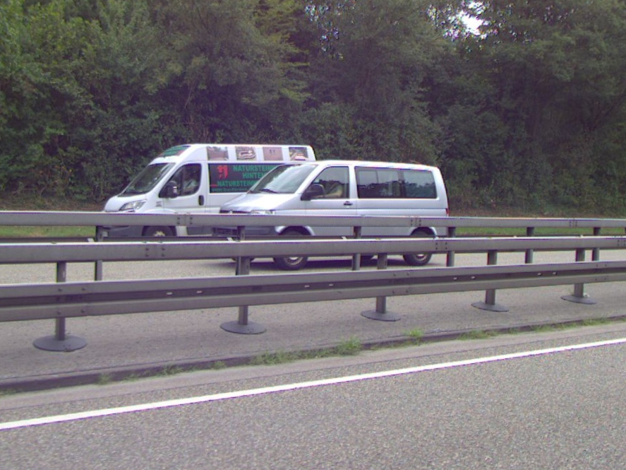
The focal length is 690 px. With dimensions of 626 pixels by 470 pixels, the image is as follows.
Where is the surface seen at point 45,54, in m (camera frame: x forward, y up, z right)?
(22.29, 5.80, -8.95)

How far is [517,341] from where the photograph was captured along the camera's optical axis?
7888 millimetres

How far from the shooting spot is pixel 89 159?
909 inches

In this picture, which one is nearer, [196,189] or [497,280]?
[497,280]

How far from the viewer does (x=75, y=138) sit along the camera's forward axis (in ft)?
76.4

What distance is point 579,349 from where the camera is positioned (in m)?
7.49

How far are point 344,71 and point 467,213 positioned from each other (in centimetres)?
2053

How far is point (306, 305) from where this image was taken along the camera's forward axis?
8.62 meters

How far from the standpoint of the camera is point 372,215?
1069 cm

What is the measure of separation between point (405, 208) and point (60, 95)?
1584 cm

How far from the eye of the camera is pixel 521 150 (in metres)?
38.5

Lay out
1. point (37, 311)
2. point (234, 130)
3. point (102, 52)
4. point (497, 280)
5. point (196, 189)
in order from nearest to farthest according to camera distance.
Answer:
1. point (37, 311)
2. point (497, 280)
3. point (196, 189)
4. point (102, 52)
5. point (234, 130)

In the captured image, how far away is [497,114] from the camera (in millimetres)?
37885

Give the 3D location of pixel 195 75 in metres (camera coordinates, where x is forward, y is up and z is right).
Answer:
(24.63, 5.51, -4.25)

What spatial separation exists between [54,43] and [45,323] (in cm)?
1771

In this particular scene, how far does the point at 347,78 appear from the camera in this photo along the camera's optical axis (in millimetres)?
31469

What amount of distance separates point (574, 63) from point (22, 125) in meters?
24.8

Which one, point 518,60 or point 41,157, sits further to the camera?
point 518,60

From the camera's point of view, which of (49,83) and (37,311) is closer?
(37,311)

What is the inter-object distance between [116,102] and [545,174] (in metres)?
25.3

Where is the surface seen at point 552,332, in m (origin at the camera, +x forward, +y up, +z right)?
(8.50, -1.09, 2.77)

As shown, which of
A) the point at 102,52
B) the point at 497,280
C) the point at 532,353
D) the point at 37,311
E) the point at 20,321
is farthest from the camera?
the point at 102,52

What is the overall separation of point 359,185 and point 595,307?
14.9 ft
